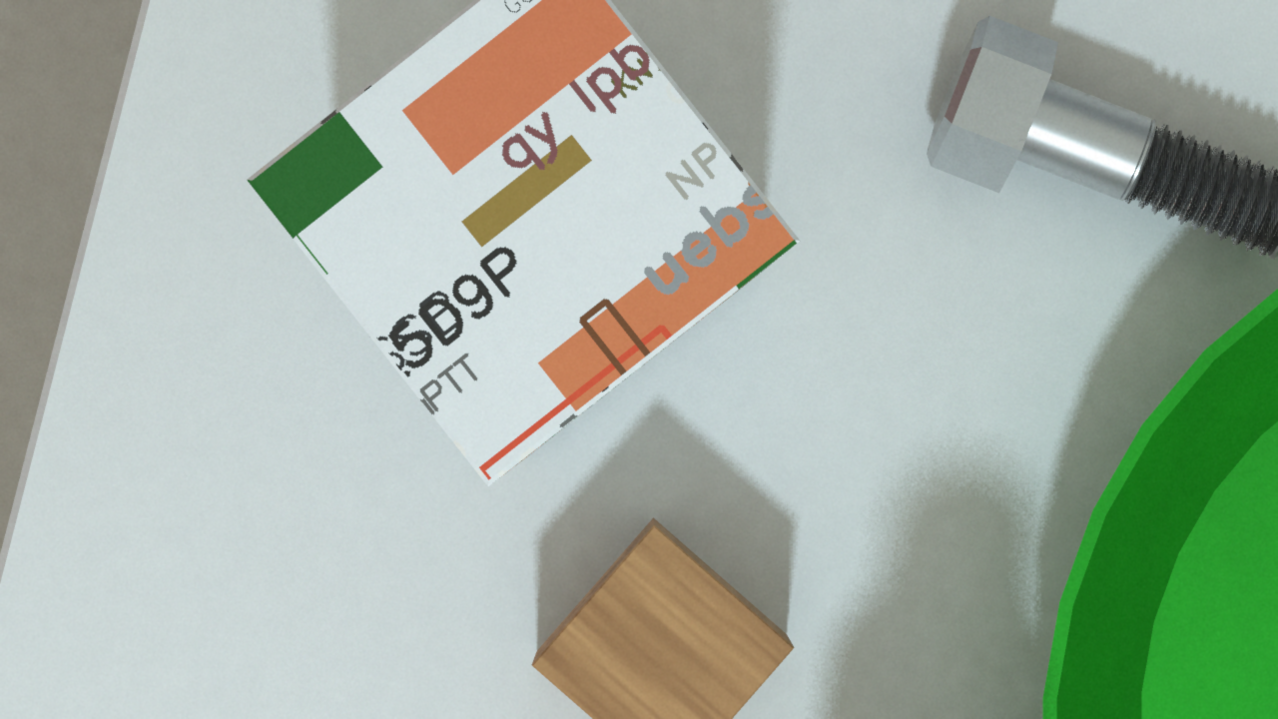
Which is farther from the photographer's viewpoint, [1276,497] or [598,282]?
[1276,497]

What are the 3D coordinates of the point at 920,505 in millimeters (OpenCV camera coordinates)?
(64, 33, 811)

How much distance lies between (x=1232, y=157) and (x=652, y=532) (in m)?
0.154

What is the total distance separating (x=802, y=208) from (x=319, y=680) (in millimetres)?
153

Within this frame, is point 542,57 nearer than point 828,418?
Yes

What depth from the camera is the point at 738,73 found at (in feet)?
2.663

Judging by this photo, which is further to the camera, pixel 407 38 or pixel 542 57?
pixel 407 38

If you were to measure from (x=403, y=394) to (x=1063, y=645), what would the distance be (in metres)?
0.160

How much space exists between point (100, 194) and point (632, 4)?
128 millimetres

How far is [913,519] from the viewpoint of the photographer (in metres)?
0.811

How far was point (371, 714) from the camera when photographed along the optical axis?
0.811 m

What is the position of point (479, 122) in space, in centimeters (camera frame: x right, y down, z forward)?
(-2.7, -4.1, 61.8)

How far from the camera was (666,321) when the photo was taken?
2.028 feet

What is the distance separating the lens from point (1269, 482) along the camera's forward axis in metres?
0.807

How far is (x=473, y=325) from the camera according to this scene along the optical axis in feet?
2.028

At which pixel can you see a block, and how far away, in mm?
(662, 639), 771 mm

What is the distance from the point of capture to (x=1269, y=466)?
0.807m

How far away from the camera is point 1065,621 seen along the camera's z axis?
766mm
